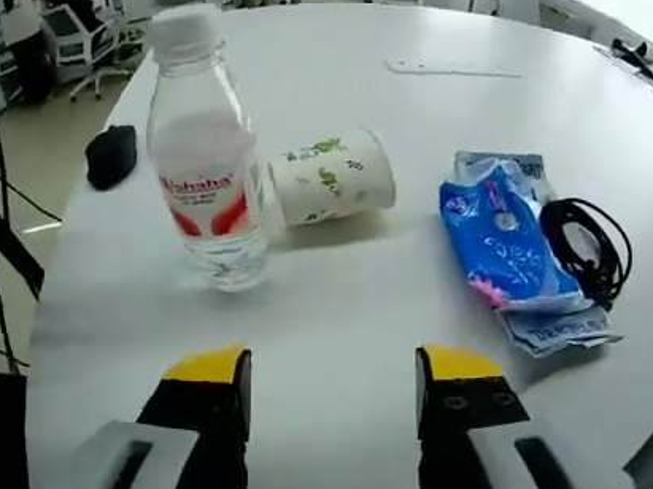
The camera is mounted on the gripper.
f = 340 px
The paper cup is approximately 6 centimetres in width.
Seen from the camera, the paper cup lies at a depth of 23 centimetres.
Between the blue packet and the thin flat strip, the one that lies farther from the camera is the thin flat strip.
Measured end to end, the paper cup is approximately 8 centimetres.
